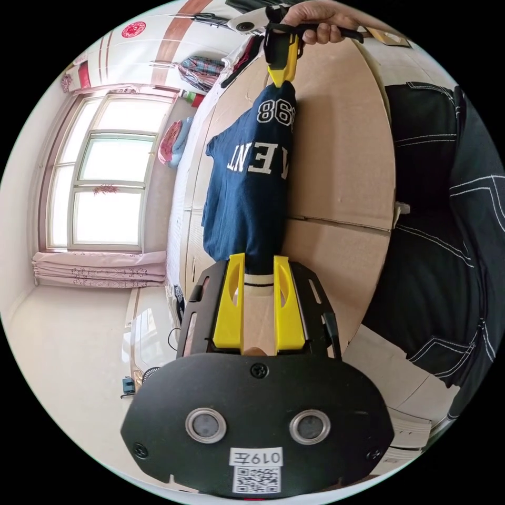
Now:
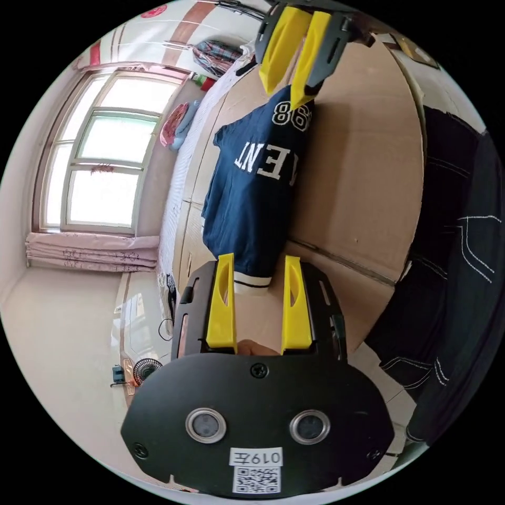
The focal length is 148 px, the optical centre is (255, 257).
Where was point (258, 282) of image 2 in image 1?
[259, 280]
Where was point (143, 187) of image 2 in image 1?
[146, 205]
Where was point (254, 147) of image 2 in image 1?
[243, 147]
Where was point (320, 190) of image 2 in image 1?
[312, 179]
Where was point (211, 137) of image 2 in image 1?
[204, 148]
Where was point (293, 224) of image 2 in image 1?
[290, 218]
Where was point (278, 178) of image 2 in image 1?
[269, 172]
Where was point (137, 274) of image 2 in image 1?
[146, 289]
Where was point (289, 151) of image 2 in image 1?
[276, 145]
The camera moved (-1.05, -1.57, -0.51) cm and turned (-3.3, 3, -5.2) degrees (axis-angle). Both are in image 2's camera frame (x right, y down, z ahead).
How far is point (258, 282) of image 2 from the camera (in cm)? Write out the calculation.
Same point in image 1: (259, 280)
Lens distortion: small
With the camera's turn undone = (259, 280) rotated by (3.3, -3, 5.2) degrees = (250, 271)
Shift in y = 271 - 282 = -11 px
Pixels from centre = 271 - 257 = 14 px
Depth = (focal length * move down - pixels from centre * move ahead) / shift = (148 * (-1.57) - 14 * (-0.51)) / (-11) = (-232.36 - (-7.14)) / (-11) = -225.22 / (-11) = 20.5 cm
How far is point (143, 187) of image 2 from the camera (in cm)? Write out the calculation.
Same point in image 1: (146, 205)
Lens distortion: too large to triangulate
Estimated depth ≈ 175.4 cm
